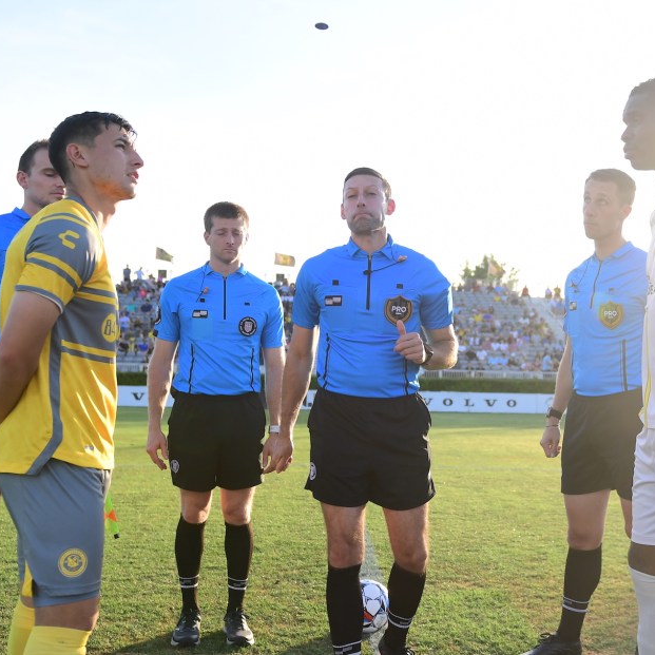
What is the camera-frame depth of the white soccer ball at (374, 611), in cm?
472.3
